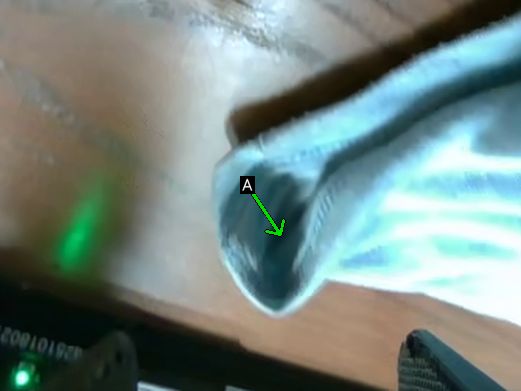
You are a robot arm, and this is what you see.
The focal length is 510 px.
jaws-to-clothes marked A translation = Right by 0 centimetres, up by 0 centimetres and forward by 4 centimetres.
